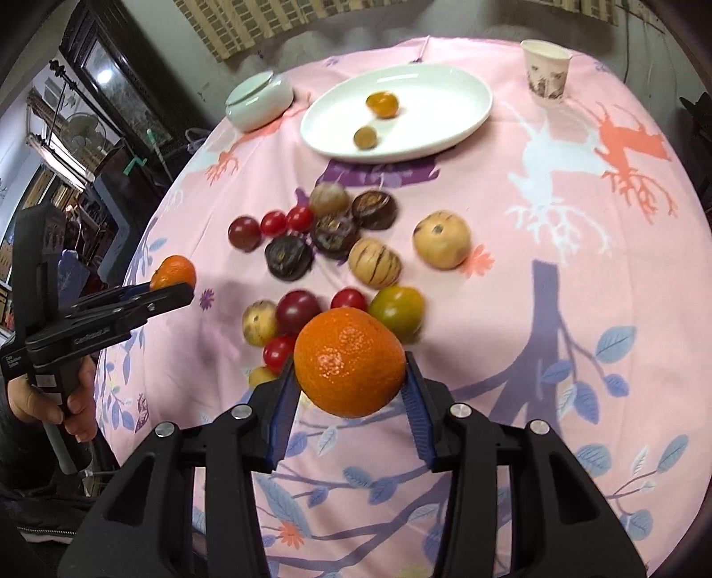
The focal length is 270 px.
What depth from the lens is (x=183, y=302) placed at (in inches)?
7.12

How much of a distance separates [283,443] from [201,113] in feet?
5.749

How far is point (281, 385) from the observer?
0.291 feet

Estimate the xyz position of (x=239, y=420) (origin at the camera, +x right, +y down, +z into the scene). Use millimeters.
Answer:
(-33, 38, 68)

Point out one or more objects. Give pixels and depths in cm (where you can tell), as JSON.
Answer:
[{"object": "paper cup", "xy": [546, 71]}, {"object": "green tomato", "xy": [397, 308], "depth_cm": 18.1}]

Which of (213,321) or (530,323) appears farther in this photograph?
(213,321)

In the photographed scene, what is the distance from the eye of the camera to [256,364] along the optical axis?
0.237m

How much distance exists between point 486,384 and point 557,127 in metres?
0.311

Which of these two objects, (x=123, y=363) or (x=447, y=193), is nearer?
(x=447, y=193)

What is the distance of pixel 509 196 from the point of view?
0.705 ft

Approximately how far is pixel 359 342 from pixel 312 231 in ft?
0.538

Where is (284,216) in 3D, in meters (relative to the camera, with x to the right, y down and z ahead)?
(-0.074, -0.080, 0.280)

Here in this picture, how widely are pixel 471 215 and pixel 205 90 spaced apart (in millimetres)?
1575

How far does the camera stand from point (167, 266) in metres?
0.182

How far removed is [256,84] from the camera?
1.225ft

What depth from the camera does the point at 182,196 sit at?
1.381 feet

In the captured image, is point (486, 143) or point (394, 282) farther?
point (486, 143)

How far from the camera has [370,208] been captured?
0.772ft
